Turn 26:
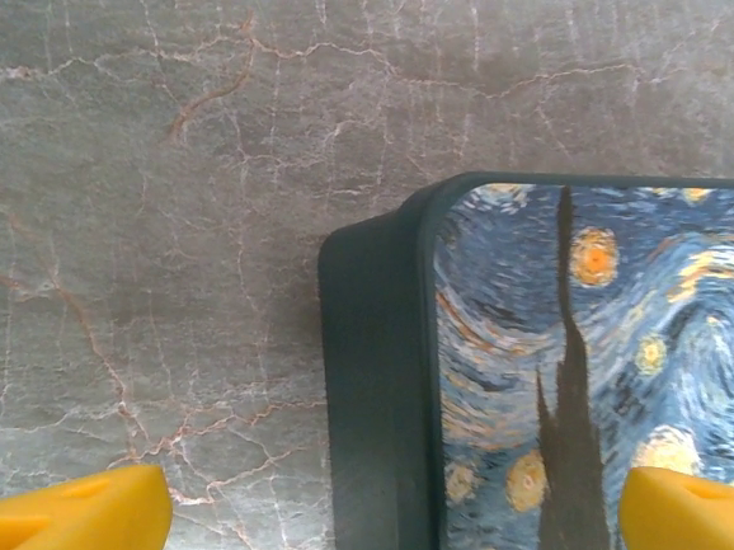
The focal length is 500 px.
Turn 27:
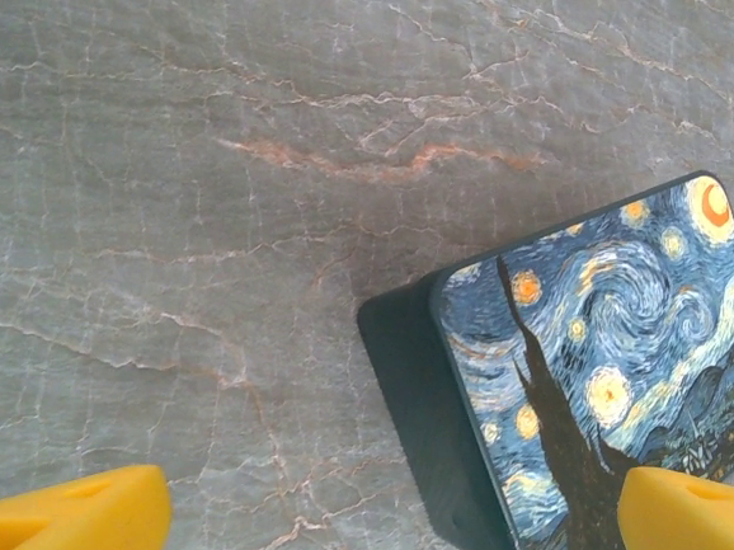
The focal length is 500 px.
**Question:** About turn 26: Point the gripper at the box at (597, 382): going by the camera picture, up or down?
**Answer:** up

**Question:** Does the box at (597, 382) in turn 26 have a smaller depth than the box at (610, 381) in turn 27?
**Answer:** Yes.

